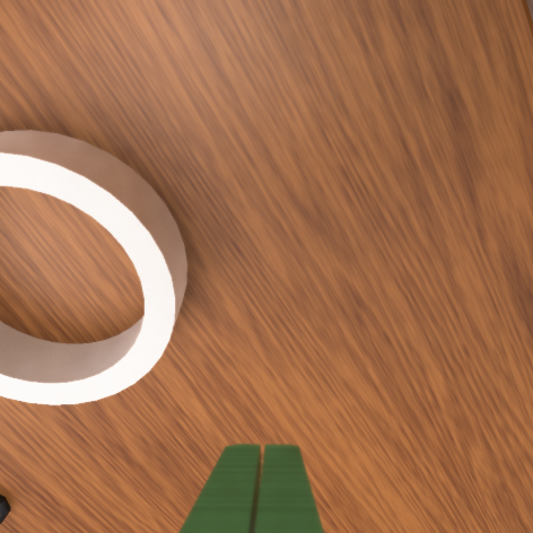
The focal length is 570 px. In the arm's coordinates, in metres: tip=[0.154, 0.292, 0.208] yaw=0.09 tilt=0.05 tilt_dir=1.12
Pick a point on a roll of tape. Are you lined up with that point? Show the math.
Roll of tape: at (124, 215)
Where the gripper would land: (280, 217)
Error right in the picture ≈ -0.047 m
Error up in the picture ≈ 0.012 m
Picture right, in the arm's axes = (cos(yaw), sin(yaw)) = (cos(0.09), sin(0.09)) = (0.996, 0.090)
Picture up, in the arm's axes = (-sin(yaw), cos(yaw)) = (-0.090, 0.996)
Move = error right × picture right + error up × picture up = -0.047 × (0.996, 0.090) + 0.012 × (-0.090, 0.996) = (-0.048, 0.008) m
New position = tip + move = (0.154, 0.292) + (-0.048, 0.008) = (0.106, 0.300) m
Distance to move = √((-0.048)² + 0.008²) = 0.049 m
Lined up (within 0.02 m)? 0.049 ≥ 0.02, so no
